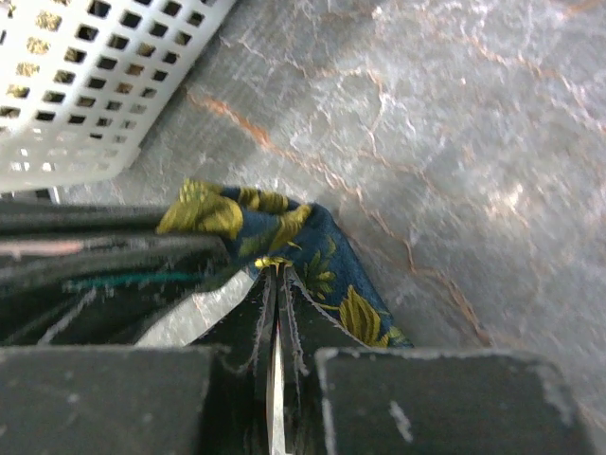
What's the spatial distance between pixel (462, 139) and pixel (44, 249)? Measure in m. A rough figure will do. 0.11 meters
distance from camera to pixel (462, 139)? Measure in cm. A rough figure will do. I'd say 12 centimeters.
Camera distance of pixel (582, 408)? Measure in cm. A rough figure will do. Pixel (582, 408) sits about 10 centimeters away.
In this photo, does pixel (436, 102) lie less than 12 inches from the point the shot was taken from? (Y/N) Y
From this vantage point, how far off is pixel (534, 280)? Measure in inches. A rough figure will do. Looks like 4 inches.
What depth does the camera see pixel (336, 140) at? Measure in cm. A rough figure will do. Roughly 15 centimeters.
